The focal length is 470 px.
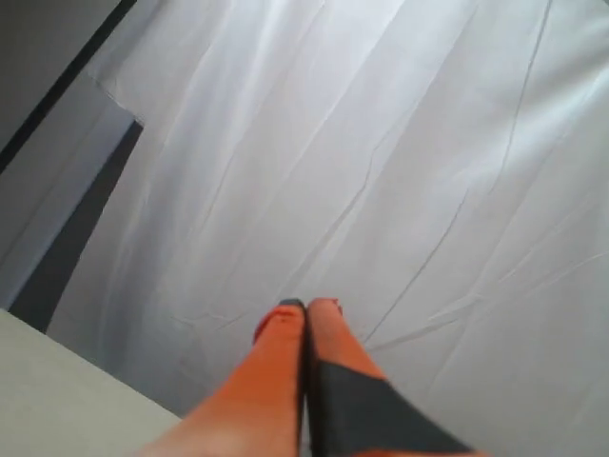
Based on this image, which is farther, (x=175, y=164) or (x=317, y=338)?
(x=175, y=164)

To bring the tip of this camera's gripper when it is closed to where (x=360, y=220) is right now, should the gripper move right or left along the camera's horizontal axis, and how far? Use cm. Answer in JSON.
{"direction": "right", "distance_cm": 10.0}

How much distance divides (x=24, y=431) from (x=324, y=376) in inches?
21.28

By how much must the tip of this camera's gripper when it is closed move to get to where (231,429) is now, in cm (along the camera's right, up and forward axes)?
(-1.1, 0.2, -5.6)

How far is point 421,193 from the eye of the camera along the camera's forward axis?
83.7 cm

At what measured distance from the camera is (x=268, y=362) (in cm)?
8.5

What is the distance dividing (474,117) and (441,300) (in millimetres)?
332

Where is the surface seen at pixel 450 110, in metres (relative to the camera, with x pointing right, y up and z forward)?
(0.263, 0.172, 0.838)

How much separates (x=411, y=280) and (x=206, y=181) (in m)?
0.404

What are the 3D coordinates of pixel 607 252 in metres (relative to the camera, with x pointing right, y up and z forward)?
(0.546, -0.081, 0.848)

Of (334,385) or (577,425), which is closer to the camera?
(334,385)

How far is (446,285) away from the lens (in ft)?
2.761

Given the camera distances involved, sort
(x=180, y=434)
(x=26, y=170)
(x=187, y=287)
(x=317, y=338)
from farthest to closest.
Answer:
(x=26, y=170), (x=187, y=287), (x=317, y=338), (x=180, y=434)

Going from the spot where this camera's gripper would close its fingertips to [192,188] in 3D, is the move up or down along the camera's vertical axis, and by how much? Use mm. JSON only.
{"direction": "up", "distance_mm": 64}

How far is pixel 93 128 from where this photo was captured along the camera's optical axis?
991 mm

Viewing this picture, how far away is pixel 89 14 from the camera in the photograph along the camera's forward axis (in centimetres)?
81.0

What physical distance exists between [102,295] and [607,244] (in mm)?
913

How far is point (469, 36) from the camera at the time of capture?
2.754 feet

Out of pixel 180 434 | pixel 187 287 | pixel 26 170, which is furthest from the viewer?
pixel 26 170

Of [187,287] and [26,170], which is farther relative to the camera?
[26,170]

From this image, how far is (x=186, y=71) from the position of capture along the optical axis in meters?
0.824

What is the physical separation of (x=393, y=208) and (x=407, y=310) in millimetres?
185

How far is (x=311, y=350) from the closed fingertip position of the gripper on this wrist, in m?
0.025

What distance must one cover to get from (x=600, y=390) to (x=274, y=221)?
2.157 ft

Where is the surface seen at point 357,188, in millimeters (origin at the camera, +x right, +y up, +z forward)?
(97, 34, 831)

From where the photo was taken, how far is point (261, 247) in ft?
2.708

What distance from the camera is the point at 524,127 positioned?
2.775 feet
